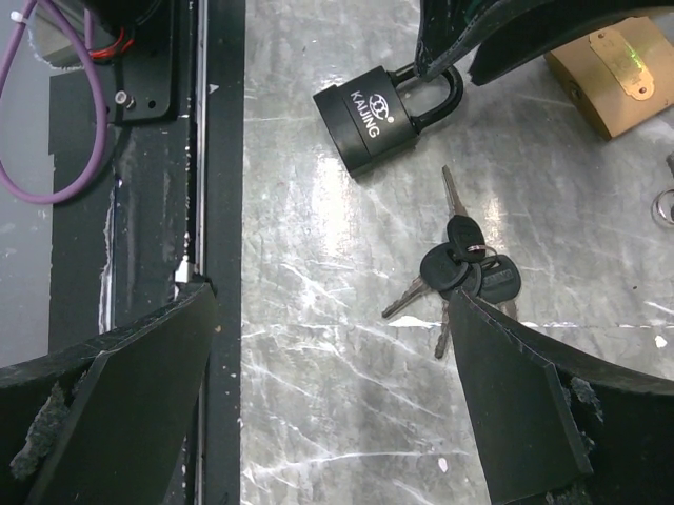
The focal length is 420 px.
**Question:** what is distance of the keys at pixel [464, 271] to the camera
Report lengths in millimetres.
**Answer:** Roughly 240 mm.

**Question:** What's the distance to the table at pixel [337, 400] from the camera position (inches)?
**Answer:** Roughly 10.5 in.

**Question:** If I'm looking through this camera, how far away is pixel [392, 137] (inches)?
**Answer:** Roughly 9.8 in.

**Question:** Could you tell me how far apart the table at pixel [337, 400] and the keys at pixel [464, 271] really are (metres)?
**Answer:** Roughly 0.115 m.

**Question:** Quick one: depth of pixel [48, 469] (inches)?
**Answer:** Roughly 2.7 in.

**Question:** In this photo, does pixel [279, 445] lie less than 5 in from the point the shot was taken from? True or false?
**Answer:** False.

